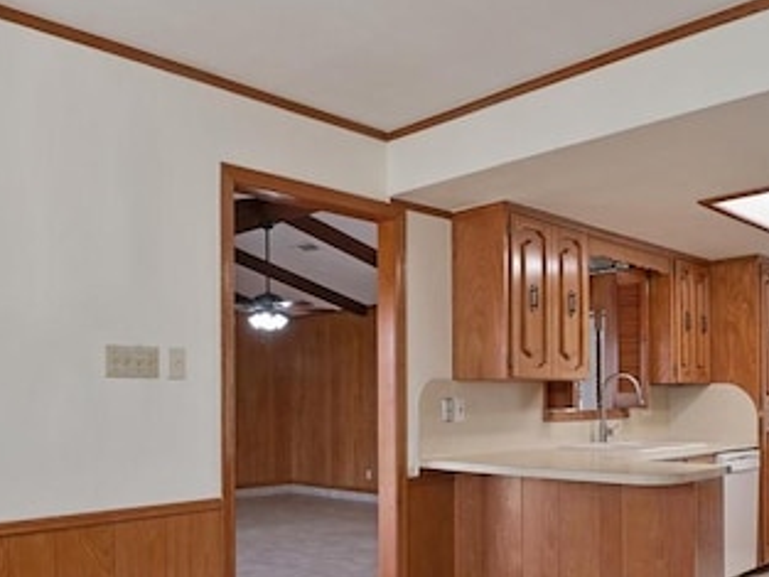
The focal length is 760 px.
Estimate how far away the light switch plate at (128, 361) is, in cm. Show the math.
Opposite edges: (103, 361), (160, 362)
Actual size ~ 20.8 cm
Size in pixels = sqrt((160 - 103)**2 + (362 - 361)**2) = 57 px
Depth = focal length * actual size / size in pixels = 760 * 20.8 / 57 = 277.3 cm
